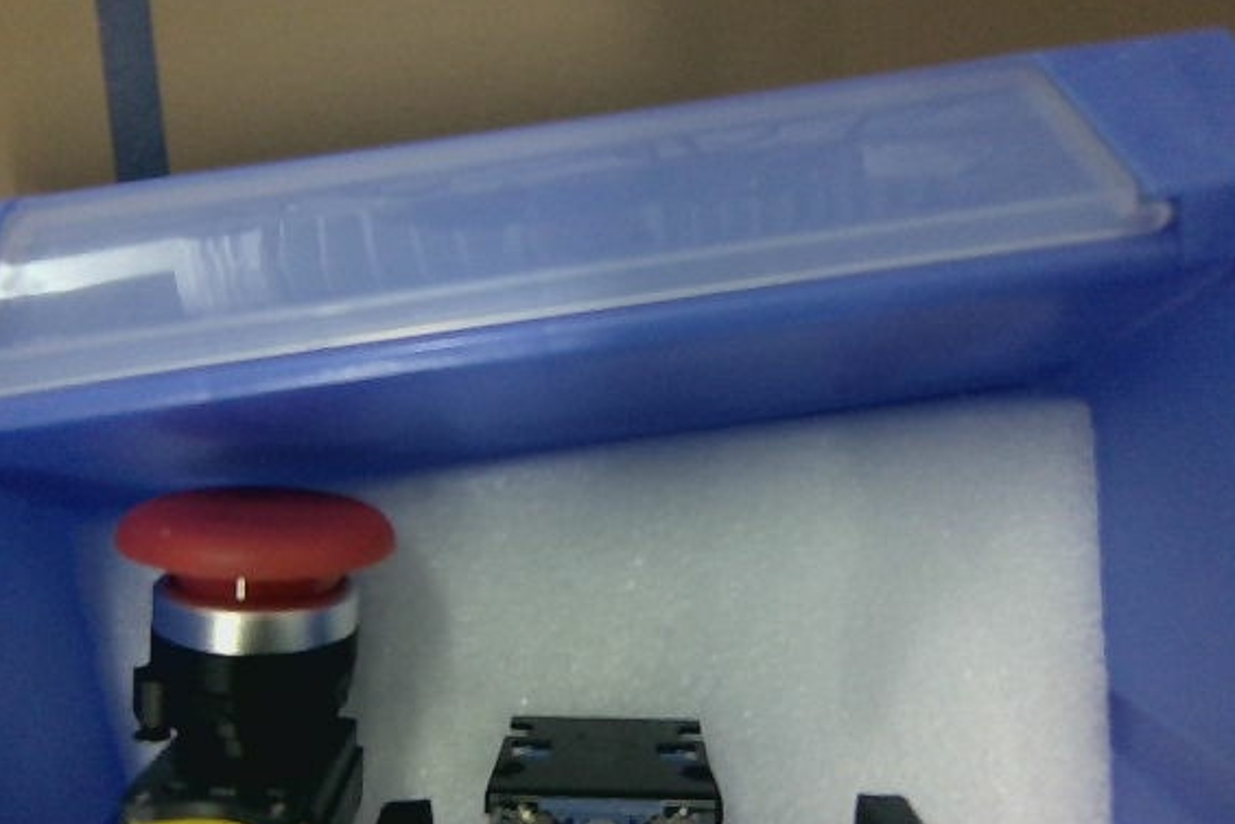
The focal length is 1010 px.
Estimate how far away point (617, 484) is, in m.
0.173
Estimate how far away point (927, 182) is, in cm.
13.2
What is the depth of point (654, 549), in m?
0.174
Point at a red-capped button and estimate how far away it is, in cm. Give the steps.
Position in the image: (232, 545)
Opposite edges: (119, 546), (392, 546)
Size in pixels = 392 - 119 = 273 px
Physical size ≈ 3.8 cm
Distance = focal length * physical size / size in pixels = 1010 * 3.8 / 273 = 14.1 cm
